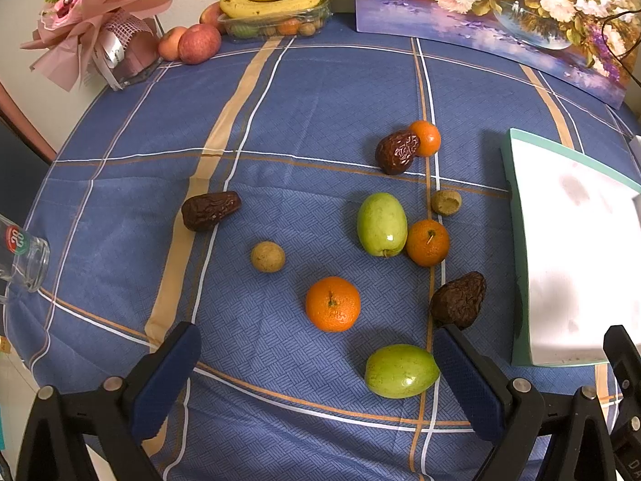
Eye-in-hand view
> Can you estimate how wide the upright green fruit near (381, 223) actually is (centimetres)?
3.8 centimetres.
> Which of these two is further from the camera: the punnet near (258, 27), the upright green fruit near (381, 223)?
The punnet.
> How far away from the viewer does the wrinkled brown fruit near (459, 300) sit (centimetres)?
17.0 centimetres.
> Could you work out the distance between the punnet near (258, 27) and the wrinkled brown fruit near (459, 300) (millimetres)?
476 millimetres.
